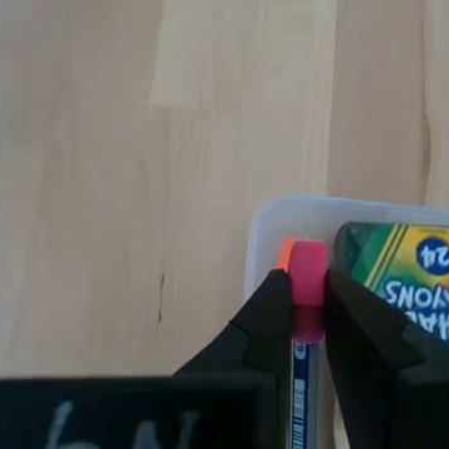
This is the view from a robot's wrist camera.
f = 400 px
From the camera's view, to reach the pink eraser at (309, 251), which way must the green-and-yellow crayon box at (442, 270) travel horizontally?
[A] left
[B] right
A

Which way does the green-and-yellow crayon box at (442, 270) need to move relative to the camera to reach the pink eraser, farther or closer?
[A] farther
[B] closer
B

